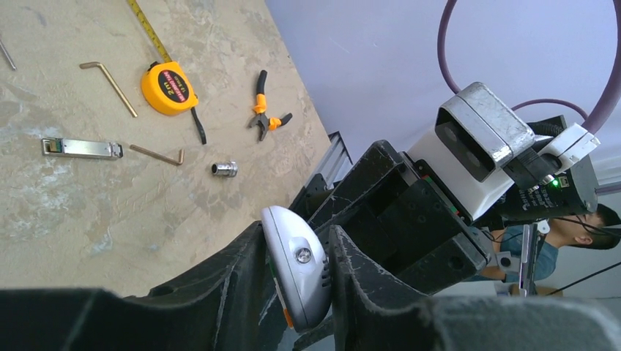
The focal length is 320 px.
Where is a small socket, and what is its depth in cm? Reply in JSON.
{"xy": [224, 168], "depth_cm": 40.3}
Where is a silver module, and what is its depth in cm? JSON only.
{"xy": [80, 148], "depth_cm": 26.6}
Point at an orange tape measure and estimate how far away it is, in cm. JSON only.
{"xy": [168, 87], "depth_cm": 35.4}
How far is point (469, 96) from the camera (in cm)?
15.6
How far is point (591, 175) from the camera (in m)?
0.221
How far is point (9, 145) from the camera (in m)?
0.233
